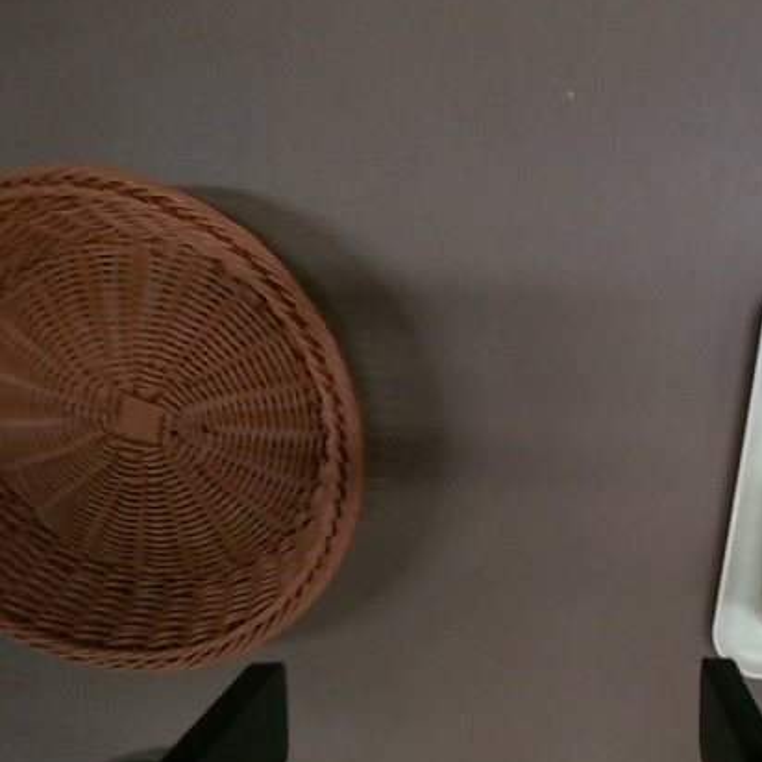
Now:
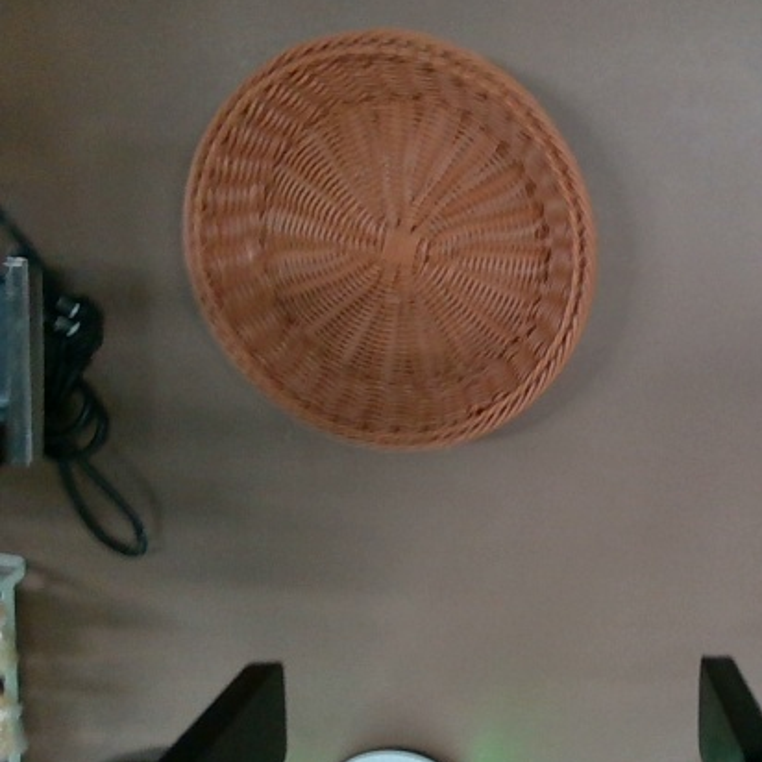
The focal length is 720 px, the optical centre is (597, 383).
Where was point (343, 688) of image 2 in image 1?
out of view
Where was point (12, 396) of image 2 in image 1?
out of view
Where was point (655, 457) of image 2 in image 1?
[477, 671]
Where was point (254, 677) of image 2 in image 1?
on the gripper
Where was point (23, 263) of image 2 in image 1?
out of view
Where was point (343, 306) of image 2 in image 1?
[77, 483]
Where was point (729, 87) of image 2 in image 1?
[550, 231]
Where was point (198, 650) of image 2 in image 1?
out of view
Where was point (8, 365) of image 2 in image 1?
out of view
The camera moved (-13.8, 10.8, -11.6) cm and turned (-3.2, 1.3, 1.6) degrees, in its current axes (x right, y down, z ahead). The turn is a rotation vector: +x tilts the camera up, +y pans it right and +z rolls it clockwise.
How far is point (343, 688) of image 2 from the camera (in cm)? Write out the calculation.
Same point in image 1: out of view, so can't triangulate
Depth by eye ~ 68.1 cm
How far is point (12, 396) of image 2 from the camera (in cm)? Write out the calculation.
Same point in image 1: out of view, so can't triangulate
Depth by eye ~ 51.5 cm
